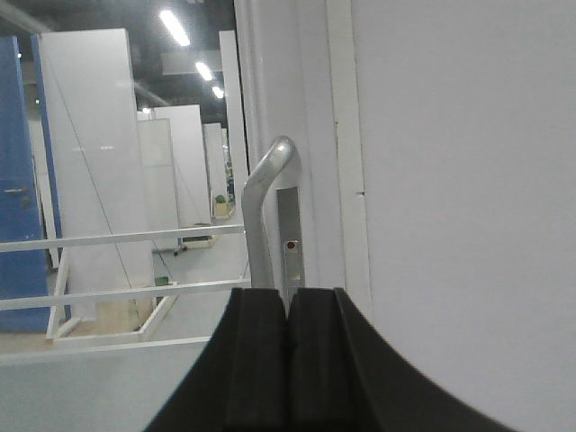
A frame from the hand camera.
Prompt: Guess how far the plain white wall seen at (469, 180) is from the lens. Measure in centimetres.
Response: 52.9 cm

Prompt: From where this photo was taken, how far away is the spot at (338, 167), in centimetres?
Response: 52.2 cm

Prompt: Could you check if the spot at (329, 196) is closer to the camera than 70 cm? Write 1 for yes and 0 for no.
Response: 1

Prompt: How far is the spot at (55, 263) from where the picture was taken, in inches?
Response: 21.3 in

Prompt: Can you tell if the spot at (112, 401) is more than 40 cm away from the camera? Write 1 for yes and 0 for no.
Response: 1

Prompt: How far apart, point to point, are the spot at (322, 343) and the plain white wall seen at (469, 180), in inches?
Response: 19.0 in

